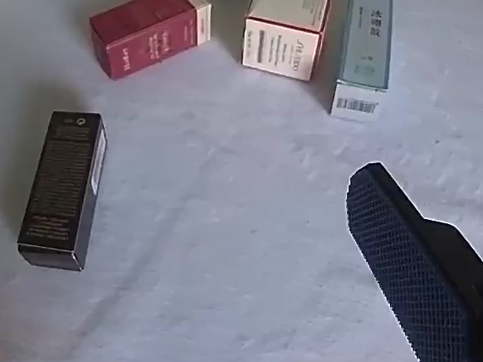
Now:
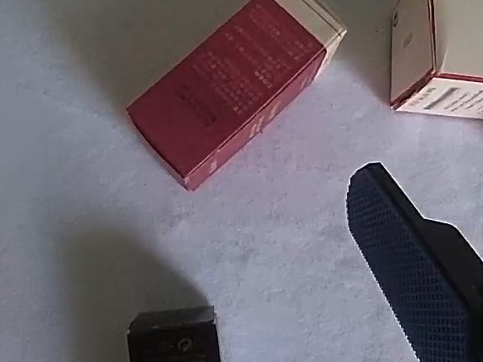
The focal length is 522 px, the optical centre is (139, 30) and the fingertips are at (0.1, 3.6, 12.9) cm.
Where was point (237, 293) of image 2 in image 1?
[121, 134]
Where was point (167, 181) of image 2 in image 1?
[101, 75]
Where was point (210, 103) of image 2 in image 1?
[128, 20]
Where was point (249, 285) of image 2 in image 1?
[129, 131]
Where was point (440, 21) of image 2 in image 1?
out of view
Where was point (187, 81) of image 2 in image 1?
[121, 12]
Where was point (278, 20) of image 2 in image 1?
out of view
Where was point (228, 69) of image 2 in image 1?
[142, 10]
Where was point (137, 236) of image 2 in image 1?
[76, 96]
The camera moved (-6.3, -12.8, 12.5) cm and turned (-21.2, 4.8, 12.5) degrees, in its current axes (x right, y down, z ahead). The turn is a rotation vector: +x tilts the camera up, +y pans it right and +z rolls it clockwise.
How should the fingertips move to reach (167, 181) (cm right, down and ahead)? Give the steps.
In image 1: (101, 75)
Lens distortion: small
Without the rotation = (101, 75) rotated by (21.2, -4.8, -12.5) degrees = (44, -109)
Disparity in y = -109 - 181 = -290 px
Pixels from centre = -109 - 30 = -139 px
Depth = (focal length · move down - pixels from centre · move ahead) / disparity = (522 · (-12.8) - (-139) · 12.5) / (-290) = (-6681.6 - (-1737.5)) / (-290) = -4944.1 / (-290) = 17.0 cm
Right of the camera ≈ 1.0 cm
Down from the camera ≈ 5.1 cm
From the fingertips = (right, down, depth) - fingertips = (1.0, 5.1, 17.0) - (0.1, 3.6, 12.9) = (0.9, 1.5, 4.1) cm
Is that point where the fingertips would close? no
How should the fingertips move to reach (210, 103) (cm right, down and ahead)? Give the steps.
In image 1: (128, 20)
Lens distortion: small
Without the rotation = (128, 20) rotated by (21.2, -4.8, -12.5) degrees = (57, -175)
Disparity in y = -175 - 103 = -278 px
Pixels from centre = -175 - 30 = -205 px
Depth = (focal length · move down - pixels from centre · move ahead) / disparity = (522 · (-12.8) - (-205) · 12.5) / (-278) = (-6681.6 - (-2562.5)) / (-278) = -4119.1 / (-278) = 14.8 cm
Right of the camera = (x - centre x) · depth / focal length = (210 - 139) · 14.8 / 522 = 2.0 cm
Down from the camera = (y - centre y) · depth / focal length = (103 - 30) · 14.8 / 522 = 2.1 cm
From the fingertips = (right, down, depth) - fingertips = (2.0, 2.1, 14.8) - (0.1, 3.6, 12.9) = (1.9, -1.5, 1.9) cm
Is that point where the fingertips would close? no
